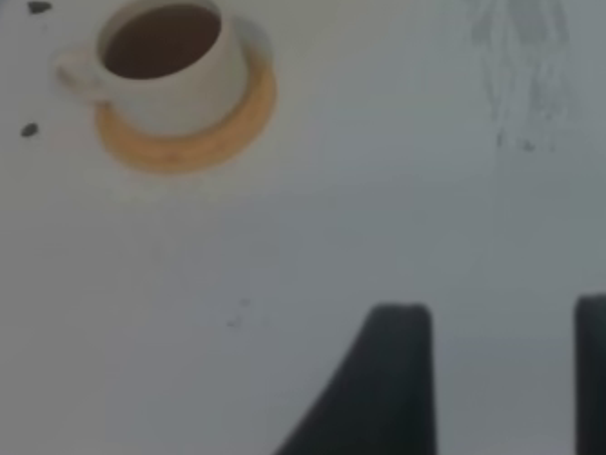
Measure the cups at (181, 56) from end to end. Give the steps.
Real size ≈ 5.4 cm
Endpoints: (113, 108), (231, 20)
Size in the image = √((231 - 113)² + (108 - 20)²) = 147 px
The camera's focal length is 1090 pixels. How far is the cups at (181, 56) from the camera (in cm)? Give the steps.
Depth = focal length × real size / size in the image = 1090 × 5.4 / 147 = 40.0 cm
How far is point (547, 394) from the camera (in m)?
0.350
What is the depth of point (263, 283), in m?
0.385
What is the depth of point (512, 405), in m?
0.348
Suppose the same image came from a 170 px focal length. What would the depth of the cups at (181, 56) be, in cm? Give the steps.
Depth = focal length × real size / size in the image = 170 × 5.4 / 147 = 6.2 cm
